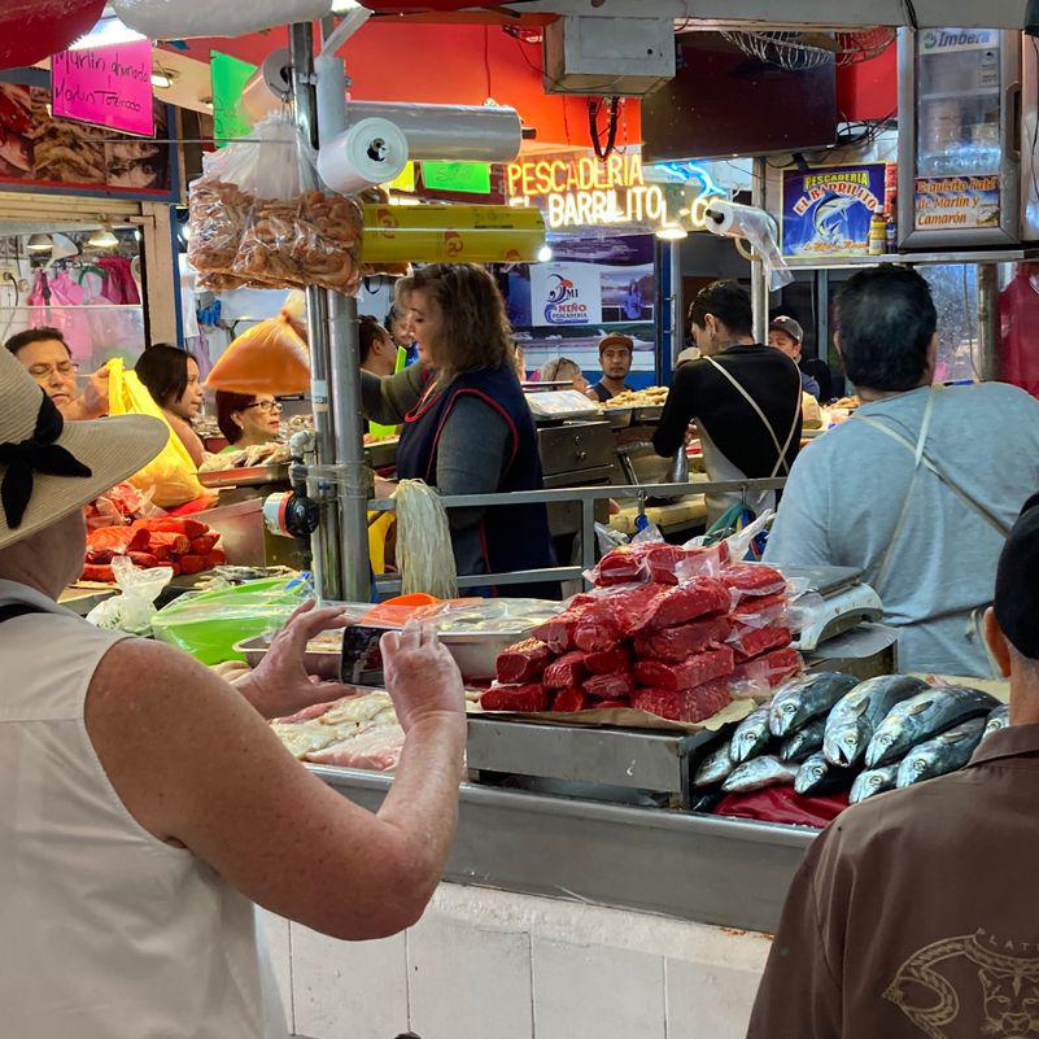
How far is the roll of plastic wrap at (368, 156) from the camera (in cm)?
347.9
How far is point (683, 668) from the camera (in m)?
2.828
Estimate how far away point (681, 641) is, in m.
2.848
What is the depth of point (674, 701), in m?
2.801
